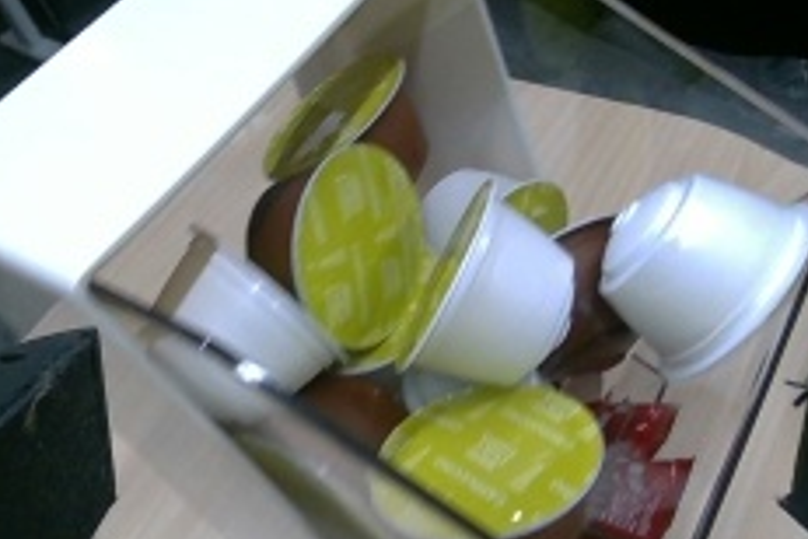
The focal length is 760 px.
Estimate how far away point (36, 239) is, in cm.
14.5
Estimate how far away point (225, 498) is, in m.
0.232
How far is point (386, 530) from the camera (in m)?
0.165
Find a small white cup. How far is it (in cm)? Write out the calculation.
Location: (711, 243)
Edge pixels: (626, 319), (776, 204)
Apparent size = √((776 − 626)² + (319 − 204)²) = 189 px
Physical size ≈ 4.4 cm
Depth = focal length × physical size / apparent size = 760 × 4.4 / 189 = 17.7 cm
